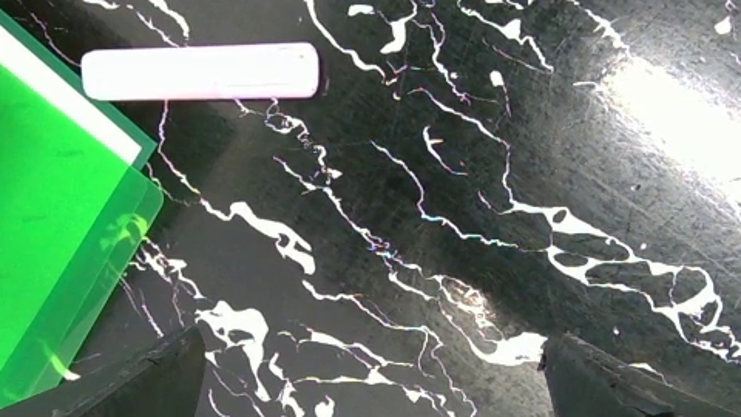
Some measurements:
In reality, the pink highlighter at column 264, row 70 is 2.4 cm wide.
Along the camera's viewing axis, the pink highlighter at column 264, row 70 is 27.4 cm out.
